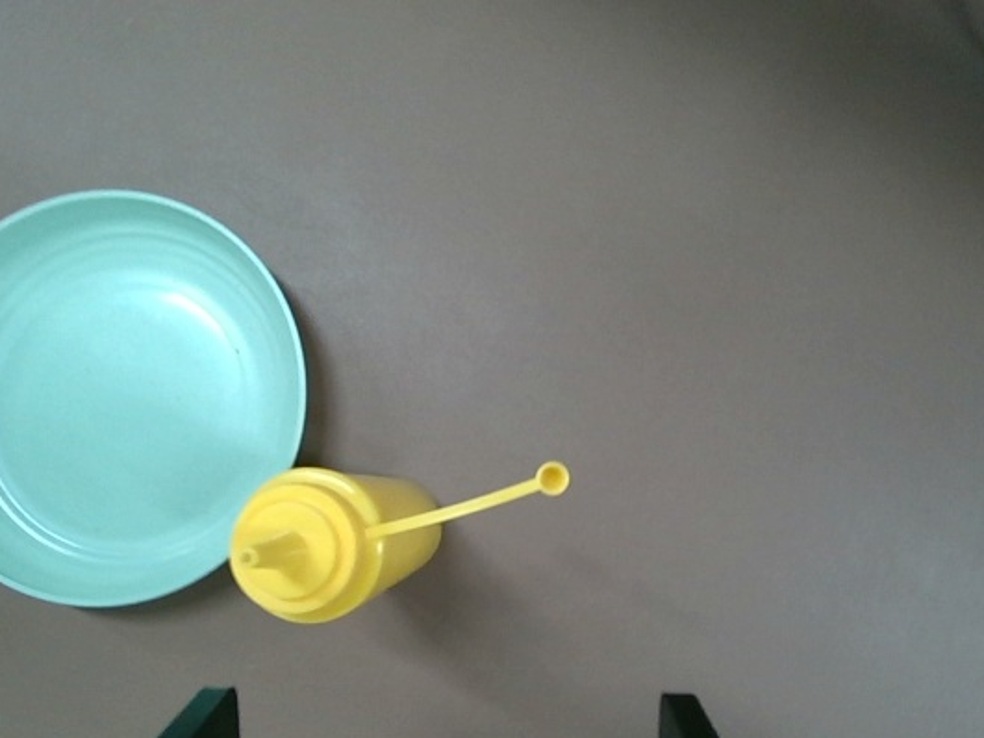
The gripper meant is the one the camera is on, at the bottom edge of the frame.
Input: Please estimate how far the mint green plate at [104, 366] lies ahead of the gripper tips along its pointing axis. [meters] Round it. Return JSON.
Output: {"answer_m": 0.21}
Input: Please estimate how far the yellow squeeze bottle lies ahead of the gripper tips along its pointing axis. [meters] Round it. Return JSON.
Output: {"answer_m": 0.05}
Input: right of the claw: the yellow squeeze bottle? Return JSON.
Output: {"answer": false}
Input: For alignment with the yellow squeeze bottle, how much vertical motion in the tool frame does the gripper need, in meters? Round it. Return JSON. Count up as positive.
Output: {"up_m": 0.03}
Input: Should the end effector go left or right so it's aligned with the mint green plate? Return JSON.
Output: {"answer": "left"}
